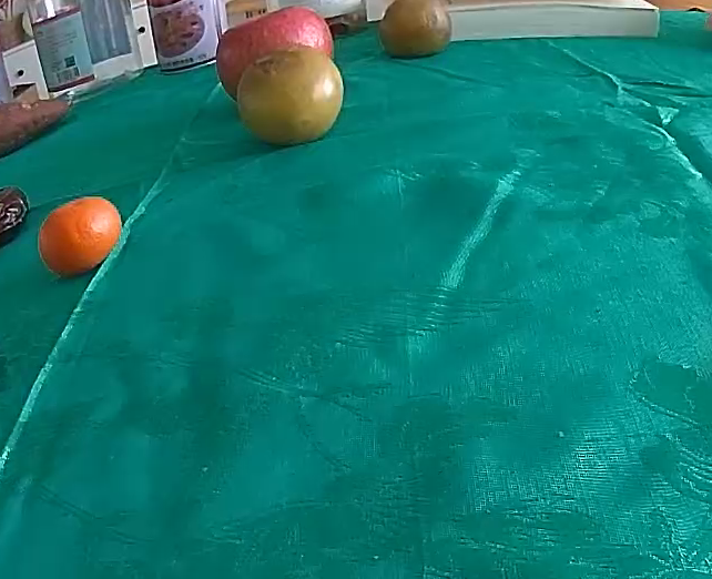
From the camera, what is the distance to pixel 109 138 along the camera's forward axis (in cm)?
42.5

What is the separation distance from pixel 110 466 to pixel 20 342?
0.304 ft

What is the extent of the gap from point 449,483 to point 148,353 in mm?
108

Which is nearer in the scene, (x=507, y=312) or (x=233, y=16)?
(x=507, y=312)

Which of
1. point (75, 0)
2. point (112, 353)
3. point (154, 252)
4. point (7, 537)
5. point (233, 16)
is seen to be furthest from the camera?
point (233, 16)

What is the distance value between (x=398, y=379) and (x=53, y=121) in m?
0.434

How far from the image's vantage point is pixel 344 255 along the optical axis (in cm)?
22.9

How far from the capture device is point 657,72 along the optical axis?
386 millimetres

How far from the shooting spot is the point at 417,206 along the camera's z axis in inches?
9.89

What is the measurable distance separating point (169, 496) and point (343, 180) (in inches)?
6.46

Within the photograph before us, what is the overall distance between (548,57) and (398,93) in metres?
0.115

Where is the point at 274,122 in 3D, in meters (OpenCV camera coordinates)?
(-0.041, -0.080, 0.317)

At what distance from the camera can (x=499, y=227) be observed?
0.228 m

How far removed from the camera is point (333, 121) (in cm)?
33.0

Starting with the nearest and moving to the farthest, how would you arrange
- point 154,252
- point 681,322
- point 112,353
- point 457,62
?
point 681,322
point 112,353
point 154,252
point 457,62

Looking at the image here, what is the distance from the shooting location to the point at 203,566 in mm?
133

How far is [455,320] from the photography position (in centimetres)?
18.8

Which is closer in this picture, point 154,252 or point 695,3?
point 154,252

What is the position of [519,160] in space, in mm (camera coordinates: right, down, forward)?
(65, -55, 276)

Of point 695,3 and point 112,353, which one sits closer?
point 112,353

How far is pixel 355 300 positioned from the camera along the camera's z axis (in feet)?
0.670

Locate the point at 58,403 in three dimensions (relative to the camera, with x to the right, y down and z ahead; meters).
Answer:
(-0.092, 0.028, 0.193)

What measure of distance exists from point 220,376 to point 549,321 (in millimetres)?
91
